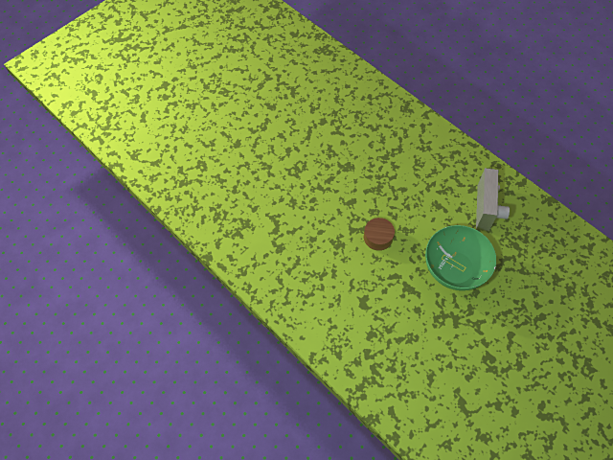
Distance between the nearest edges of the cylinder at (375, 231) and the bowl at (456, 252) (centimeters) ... 5.8 cm
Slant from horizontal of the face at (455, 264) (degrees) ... 0°
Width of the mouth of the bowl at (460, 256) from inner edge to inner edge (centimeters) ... 10.6 cm
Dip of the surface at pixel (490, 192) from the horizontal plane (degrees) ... 0°
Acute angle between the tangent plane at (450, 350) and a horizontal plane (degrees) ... 0°
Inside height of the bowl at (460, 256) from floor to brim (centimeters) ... 4.3 cm
